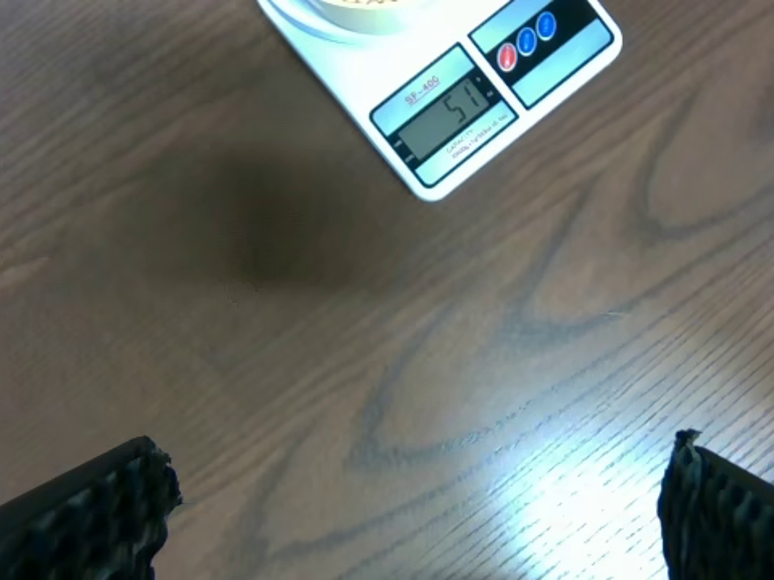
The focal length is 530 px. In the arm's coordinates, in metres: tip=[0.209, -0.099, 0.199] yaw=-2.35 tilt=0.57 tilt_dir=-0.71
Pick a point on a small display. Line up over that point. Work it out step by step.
Small display: pixel (460, 105)
Spot straight below the gripper: (435, 391)
Error right in the image ≈ 0.013 m
Error up in the image ≈ 0.162 m
Image right, in the arm's axes = (cos(yaw), sin(yaw)) = (cos(-2.35), sin(-2.35)) = (-0.703, -0.711)
Image up, in the arm's axes = (-sin(yaw), cos(yaw)) = (0.711, -0.703)
Move = error right × image right + error up × image up = 0.013 × (-0.703, -0.711) + 0.162 × (0.711, -0.703) = (0.106, -0.123) m
New position = tip + move = (0.209, -0.099) + (0.106, -0.123) = (0.315, -0.222) m
Distance to move = √(0.106² + (-0.123)²) = 0.162 m
Lined up to begin with (within 0.02 m)? 0.162 ≥ 0.02, so no
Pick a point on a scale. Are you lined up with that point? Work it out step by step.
Scale: pixel (445, 71)
Spot straight below the gripper: (435, 391)
Error right in the image ≈ 0.005 m
Error up in the image ≈ 0.181 m
Image right, in the arm's axes = (cos(yaw), sin(yaw)) = (cos(-2.35), sin(-2.35)) = (-0.703, -0.711)
Image up, in the arm's axes = (-sin(yaw), cos(yaw)) = (0.711, -0.703)
Move = error right × image right + error up × image up = 0.005 × (-0.703, -0.711) + 0.181 × (0.711, -0.703) = (0.125, -0.131) m
New position = tip + move = (0.209, -0.099) + (0.125, -0.131) = (0.334, -0.230) m
Distance to move = √(0.125² + (-0.131)²) = 0.181 m
Lined up (within 0.02 m)? 0.181 ≥ 0.02, so no
